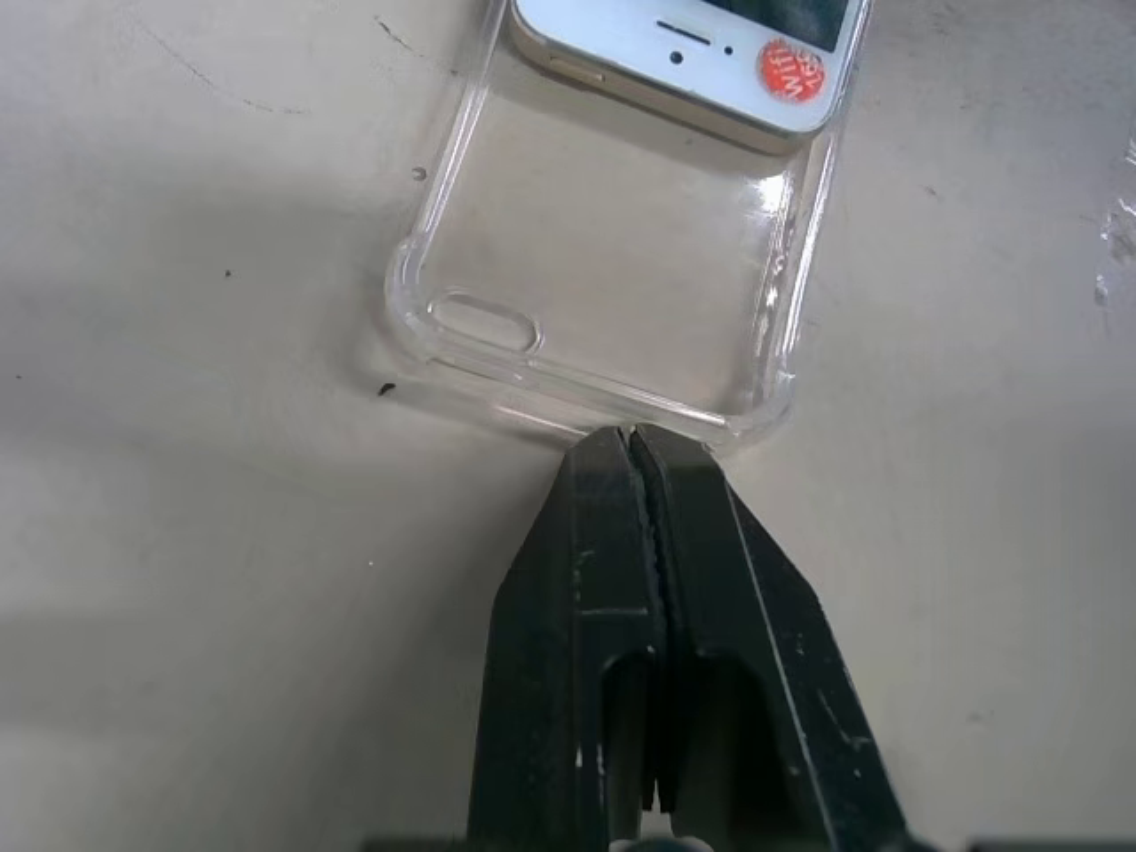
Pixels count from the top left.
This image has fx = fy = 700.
how wide would u say the small round orange sticker is
Tell me briefly. Something like 0.011 meters.
Could you estimate how far the case located at (600, 265) is from the camera? Tell me briefly. Roughly 0.107 meters.
the depth at the small round orange sticker? Tell me briefly. Depth: 0.111 meters.
